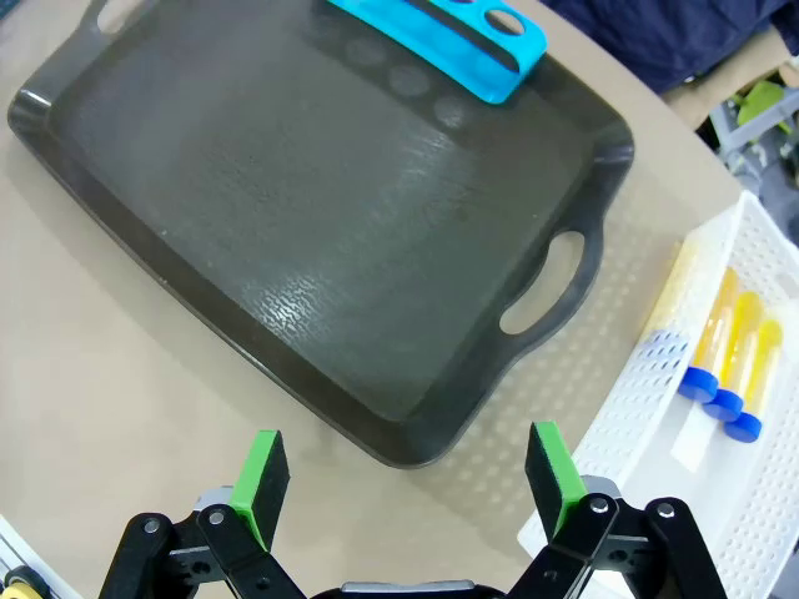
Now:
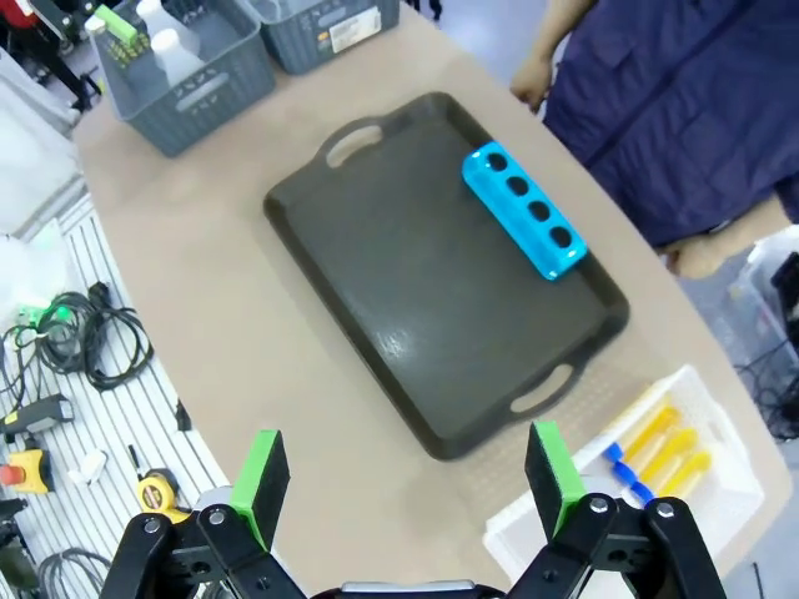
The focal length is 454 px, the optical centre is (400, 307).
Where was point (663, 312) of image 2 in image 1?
[661, 138]
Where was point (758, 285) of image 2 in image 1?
hidden
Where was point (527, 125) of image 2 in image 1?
out of view
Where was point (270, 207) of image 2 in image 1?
[20, 124]
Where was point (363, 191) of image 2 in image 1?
[159, 51]
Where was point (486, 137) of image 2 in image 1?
out of view
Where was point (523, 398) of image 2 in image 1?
[517, 308]
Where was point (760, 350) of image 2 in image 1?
hidden
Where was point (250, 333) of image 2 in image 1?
[22, 334]
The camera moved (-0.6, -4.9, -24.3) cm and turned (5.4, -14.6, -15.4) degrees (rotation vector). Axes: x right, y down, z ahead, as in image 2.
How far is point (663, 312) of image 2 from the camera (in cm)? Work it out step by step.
Same point in image 1: (661, 138)
Lens distortion: too large to triangulate
Estimated depth: about 50.7 cm
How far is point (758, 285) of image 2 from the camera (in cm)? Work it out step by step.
Same point in image 1: hidden, so can't triangulate
Estimated depth: about 128.6 cm
